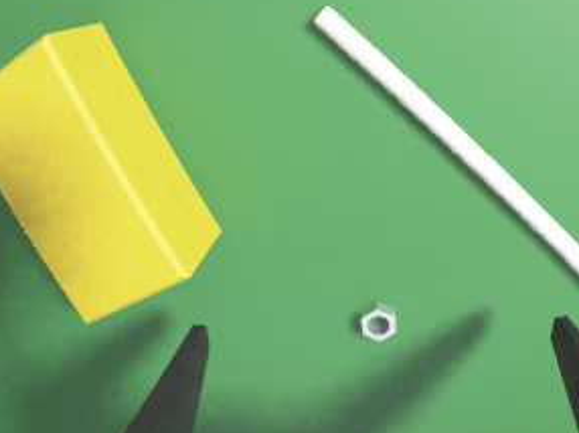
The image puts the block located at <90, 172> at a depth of 14.3 cm.
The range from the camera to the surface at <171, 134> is 17.0 cm.
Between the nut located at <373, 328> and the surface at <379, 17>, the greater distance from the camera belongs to the nut located at <373, 328>.
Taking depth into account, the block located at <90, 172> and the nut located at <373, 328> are 9.3 cm apart.
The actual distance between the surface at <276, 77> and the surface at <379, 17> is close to 3.1 cm.
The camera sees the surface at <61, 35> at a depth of 13.9 cm.
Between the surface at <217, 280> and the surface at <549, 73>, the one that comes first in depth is the surface at <549, 73>.
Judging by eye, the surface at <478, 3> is 14.2 cm from the camera.
